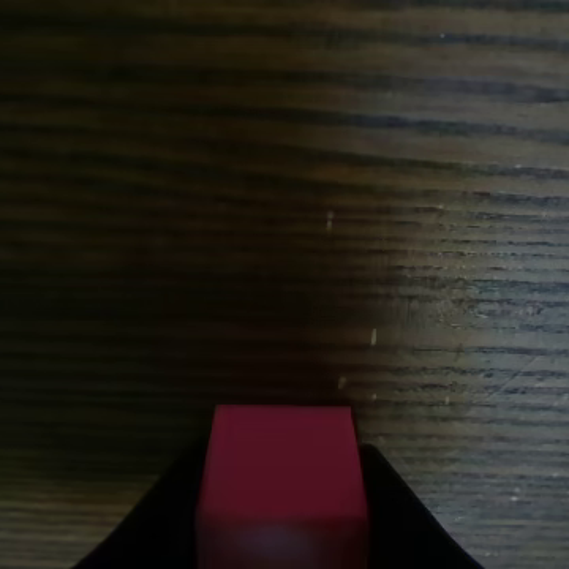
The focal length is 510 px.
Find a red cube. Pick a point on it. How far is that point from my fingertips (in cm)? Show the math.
Where the fingertips would meet: at (277, 475), depth ≈ 9.6 cm
Red cube: at (282, 512), depth ≈ 7.4 cm
Forward = object depth − fingertip depth = 7.4 − 9.6 = -2.2 cm
Right of the fingertips ≈ 0.1 cm
Down from the fingertips ≈ -0.3 cm
Total distance = √(forward² + right² + down²) = √((-2.2)² + 0.1² + (-0.3)²) = 2.2 cm
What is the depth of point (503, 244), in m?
0.09
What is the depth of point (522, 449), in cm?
10.1
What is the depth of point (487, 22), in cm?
7.4
